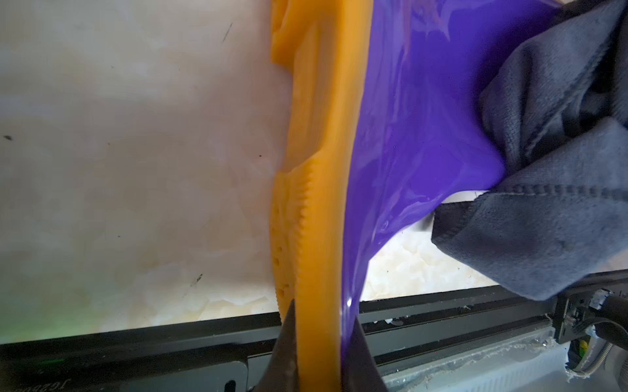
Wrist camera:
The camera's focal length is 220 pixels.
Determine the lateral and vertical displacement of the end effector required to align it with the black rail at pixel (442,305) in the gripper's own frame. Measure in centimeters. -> Right by 11.8 cm / down by 9.6 cm
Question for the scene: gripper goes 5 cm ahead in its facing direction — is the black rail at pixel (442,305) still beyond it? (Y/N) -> Y
